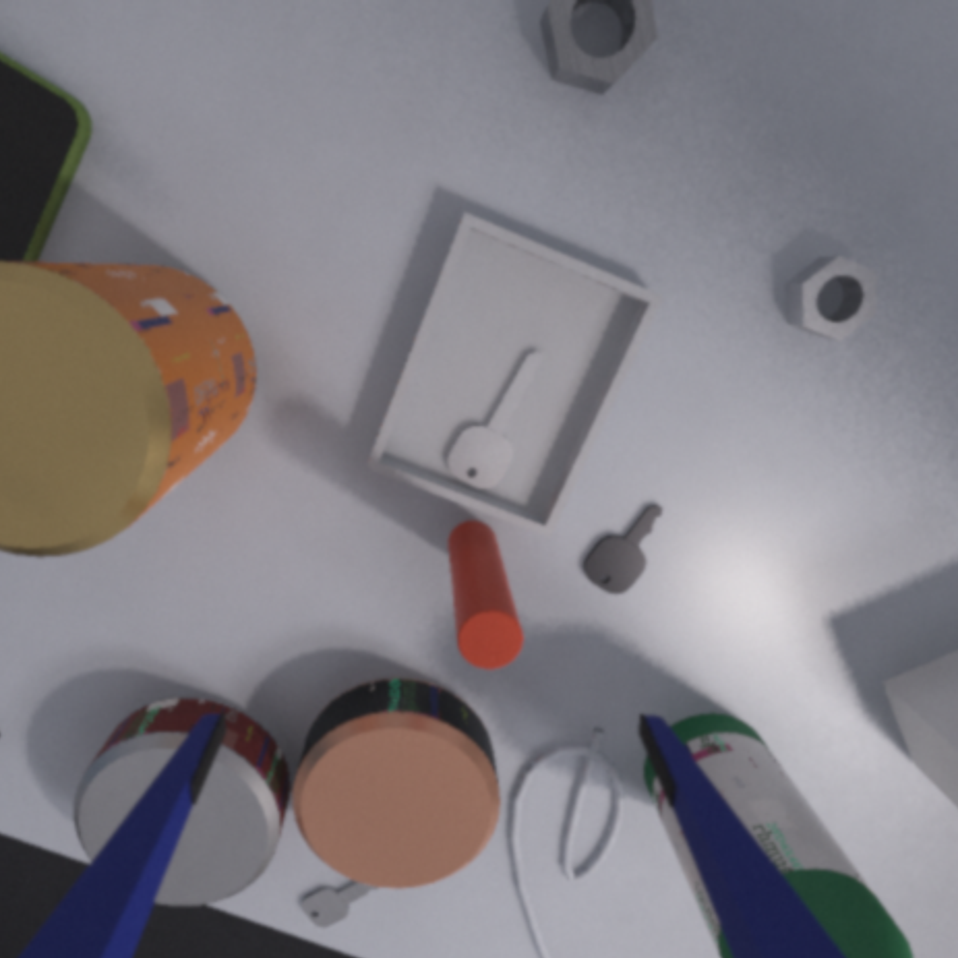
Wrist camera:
Query: You're looking through the wrist camera. How would you move to aim straight at the can seen at (x=396, y=785)? Use m. Just the number. Positive means right and up.
Result: -0.013, -0.111
Query: How far would my fingertips travel in a straight line to get to the key seen at (x=489, y=437)? Use m. Just the number.
Result: 0.154
Query: If the end effector travels 0.21 meters straight along where it's pointed, does it stop short of the key seen at (x=621, y=555)?
Result: Nope
Query: how should u move the fingers to reach the tray seen at (x=481, y=356) (side, height, depth)
Use m. Just the number. Positive means right and up and forward.
Result: +0.018, +0.053, +0.154
Query: Tell me the sideways offset of the key seen at (x=621, y=555) relative to the end effector. Use m. Just the number. Use signs: + is right.
Result: +0.077
Query: What does the arm have to do, in the gripper's frame, to bring its fingertips to the can seen at (x=224, y=810)? Use m. Just the number. Positive means right and up and forward.
Result: -0.083, -0.123, +0.116
Query: Figure out the three-component gripper-frame offset to the bottle seen at (x=791, y=851). Use m. Just the number. Count right and up and forward as positive.
Result: +0.121, -0.099, +0.072
Query: Which of these is nearer to the robot's fingertips: the cylinder seen at (x=483, y=596) or the can seen at (x=56, y=396)?
Result: cylinder
